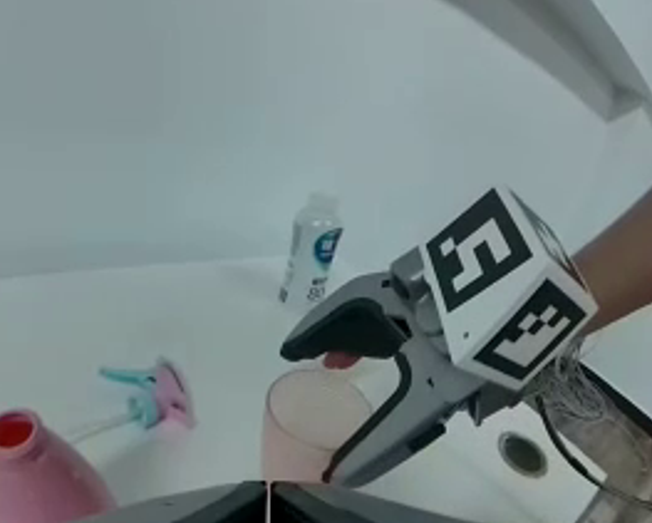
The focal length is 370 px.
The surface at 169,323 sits 17.7 in from the camera.
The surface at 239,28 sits 20.7 in from the camera.
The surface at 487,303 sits 6.6 in from the camera.
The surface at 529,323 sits 6.6 in from the camera.
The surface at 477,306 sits 6.8 in from the camera.
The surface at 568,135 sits 48.1 in from the camera.
